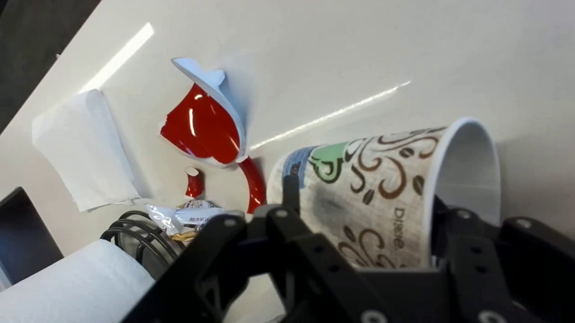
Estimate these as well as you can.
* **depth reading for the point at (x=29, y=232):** 64.3 centimetres
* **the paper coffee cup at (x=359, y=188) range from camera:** 14.8 centimetres
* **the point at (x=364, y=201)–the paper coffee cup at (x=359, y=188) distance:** 0.7 centimetres
